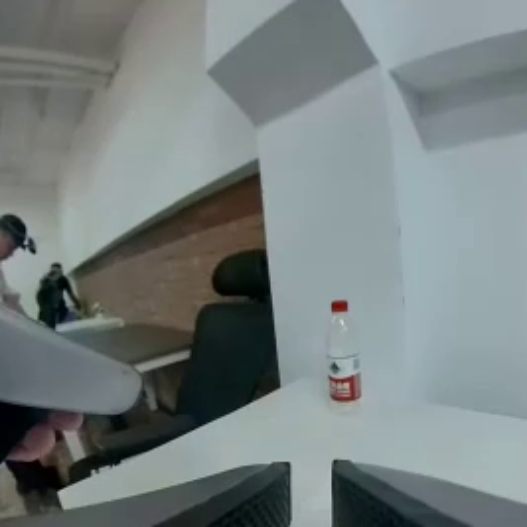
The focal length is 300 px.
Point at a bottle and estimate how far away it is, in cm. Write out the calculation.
Position in the image: (342, 342)
Opposite edges: (344, 301), (344, 407)
Span in pixels = 407 - 301 = 106 px
True span ~ 19.7 cm
Depth = focal length * true span / span in pixels = 300 * 19.7 / 106 = 55.8 cm
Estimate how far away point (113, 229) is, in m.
1.836
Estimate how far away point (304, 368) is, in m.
0.790
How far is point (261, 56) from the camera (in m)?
0.561
